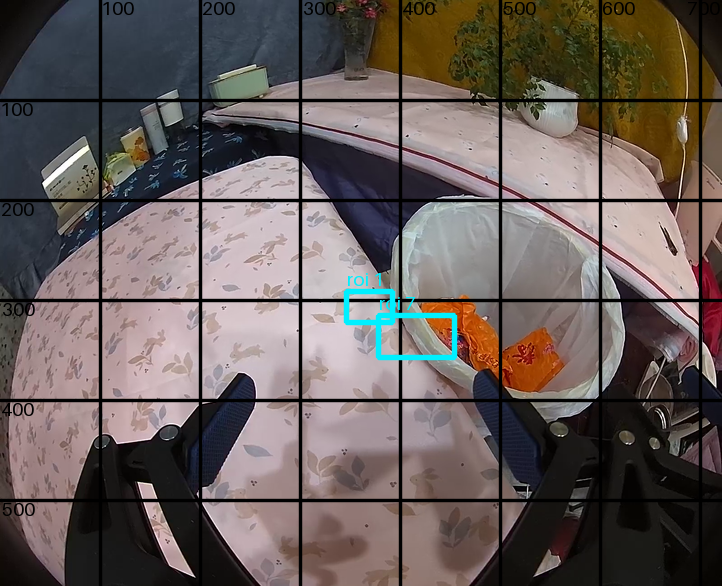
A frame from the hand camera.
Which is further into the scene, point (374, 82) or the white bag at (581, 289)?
Point (374, 82) is deeper.

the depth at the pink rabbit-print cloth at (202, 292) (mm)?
Close to 248 mm.

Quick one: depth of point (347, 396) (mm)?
Its depth is about 184 mm.

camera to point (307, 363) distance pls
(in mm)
Close to 202 mm.

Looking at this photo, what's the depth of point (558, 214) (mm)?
273 mm.

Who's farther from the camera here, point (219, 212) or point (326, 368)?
Point (219, 212), by depth.

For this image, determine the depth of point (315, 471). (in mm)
Around 152 mm.

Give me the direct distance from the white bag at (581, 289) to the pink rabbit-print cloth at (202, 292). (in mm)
My estimate is 412 mm.

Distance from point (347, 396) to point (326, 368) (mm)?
About 26 mm apart.

